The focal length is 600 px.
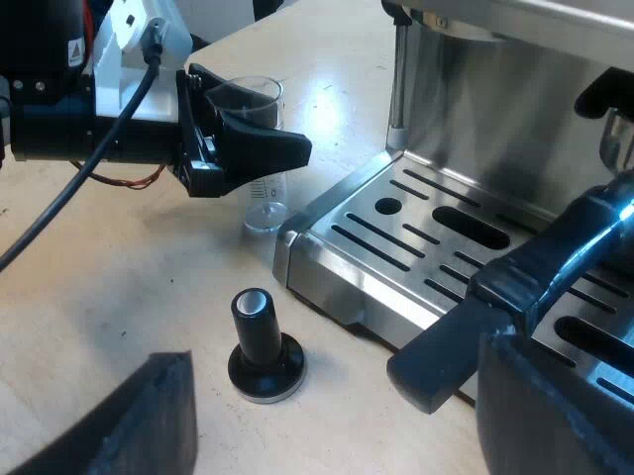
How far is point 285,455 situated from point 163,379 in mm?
278

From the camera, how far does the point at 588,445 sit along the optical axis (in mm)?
76

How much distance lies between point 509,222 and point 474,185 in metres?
0.043

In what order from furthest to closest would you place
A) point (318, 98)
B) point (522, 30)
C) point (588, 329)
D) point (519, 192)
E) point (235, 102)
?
point (318, 98)
point (235, 102)
point (519, 192)
point (588, 329)
point (522, 30)

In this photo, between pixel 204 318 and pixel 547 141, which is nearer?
pixel 547 141

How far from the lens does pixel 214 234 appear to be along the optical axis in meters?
0.503

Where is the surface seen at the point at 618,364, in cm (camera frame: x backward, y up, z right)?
(-32.6, -6.2, 15.6)

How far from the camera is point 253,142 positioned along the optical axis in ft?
1.321

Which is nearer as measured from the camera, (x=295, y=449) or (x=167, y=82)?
(x=295, y=449)

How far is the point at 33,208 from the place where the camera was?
1.788 ft

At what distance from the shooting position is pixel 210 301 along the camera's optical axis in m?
0.451

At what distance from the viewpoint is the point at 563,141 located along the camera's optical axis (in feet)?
1.205

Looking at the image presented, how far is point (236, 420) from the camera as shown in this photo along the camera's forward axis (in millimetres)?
378

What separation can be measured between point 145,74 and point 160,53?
1.6 cm

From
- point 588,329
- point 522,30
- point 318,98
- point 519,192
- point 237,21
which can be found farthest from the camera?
point 237,21

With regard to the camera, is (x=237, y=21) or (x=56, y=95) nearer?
(x=56, y=95)

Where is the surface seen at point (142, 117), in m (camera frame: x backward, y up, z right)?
(-0.384, 0.083, -0.116)

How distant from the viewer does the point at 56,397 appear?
0.400 meters

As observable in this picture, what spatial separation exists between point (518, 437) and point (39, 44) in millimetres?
328

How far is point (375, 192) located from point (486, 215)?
0.261ft

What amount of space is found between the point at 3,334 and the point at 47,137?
164 mm

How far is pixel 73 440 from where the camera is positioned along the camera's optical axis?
0.079 meters

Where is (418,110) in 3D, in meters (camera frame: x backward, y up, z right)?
(-0.425, 0.097, 0.065)
